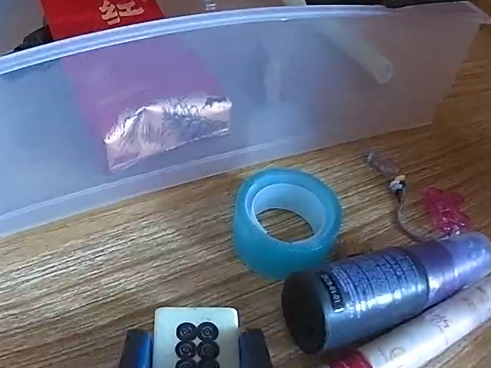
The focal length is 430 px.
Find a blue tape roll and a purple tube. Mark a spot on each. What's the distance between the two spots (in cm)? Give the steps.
Blue tape roll: pixel (276, 188), depth ≈ 15.8 cm
Purple tube: pixel (335, 305), depth ≈ 11.5 cm
Gap in the image plane ≈ 3.8 cm
Depth gap = 15.8 − 11.5 = 4.3 cm
Straight-line distance = √(gap in the image plane² + depth gap²) = √(3.8² + 4.3²) = 5.7 cm
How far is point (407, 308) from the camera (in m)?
0.121
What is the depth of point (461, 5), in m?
0.163
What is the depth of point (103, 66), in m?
0.113
